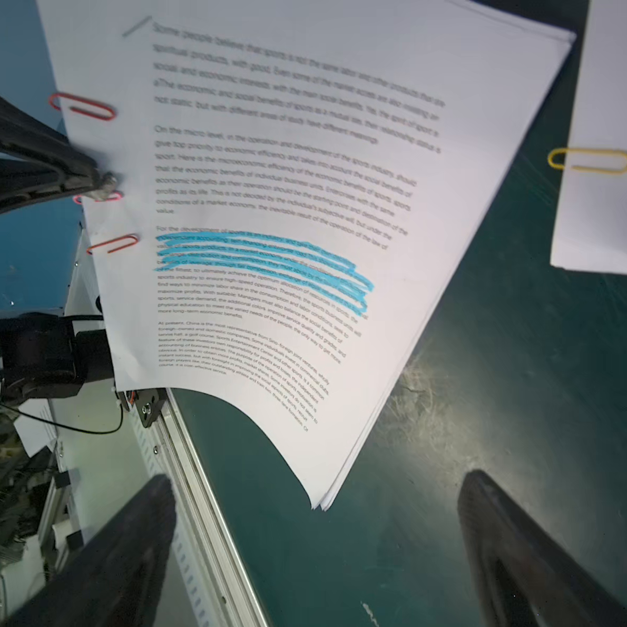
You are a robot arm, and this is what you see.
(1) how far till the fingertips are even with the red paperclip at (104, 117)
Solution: about 3.9in
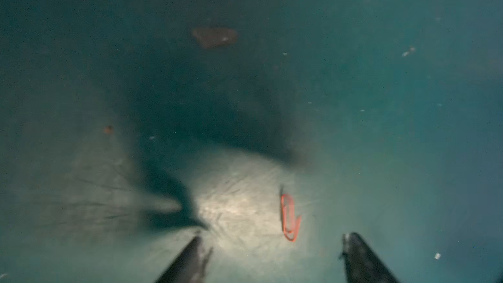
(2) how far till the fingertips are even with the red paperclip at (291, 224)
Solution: about 1.0in
